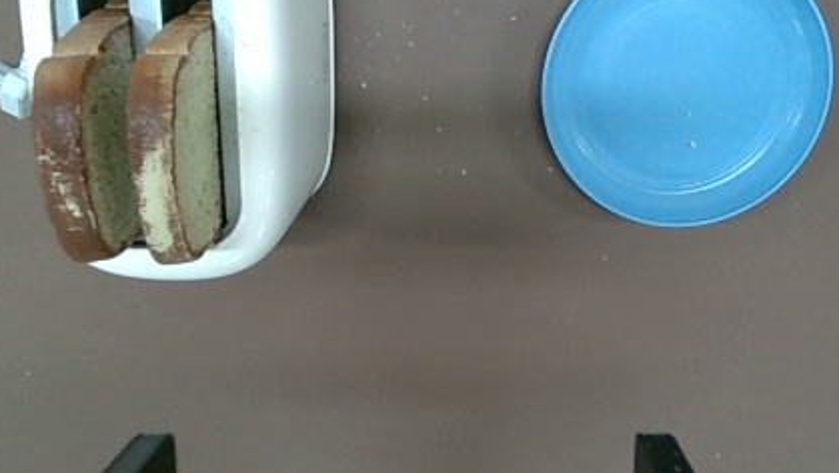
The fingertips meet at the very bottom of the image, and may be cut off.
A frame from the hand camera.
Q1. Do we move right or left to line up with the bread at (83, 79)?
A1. That's left.

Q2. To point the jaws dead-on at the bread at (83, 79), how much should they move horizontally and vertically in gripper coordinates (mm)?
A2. To center the bread at (83, 79) on the tool axis, the gripper moves 149 millimetres left and 80 millimetres up.

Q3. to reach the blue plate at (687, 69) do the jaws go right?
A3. Yes.

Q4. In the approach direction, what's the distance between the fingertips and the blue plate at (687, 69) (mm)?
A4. Approx. 390 millimetres.

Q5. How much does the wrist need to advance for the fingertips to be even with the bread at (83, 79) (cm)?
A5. 17.1 centimetres along the approach axis.

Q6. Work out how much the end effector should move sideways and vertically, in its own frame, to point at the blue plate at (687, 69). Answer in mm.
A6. It's 172 millimetres right and 90 millimetres up in the gripper's frame.

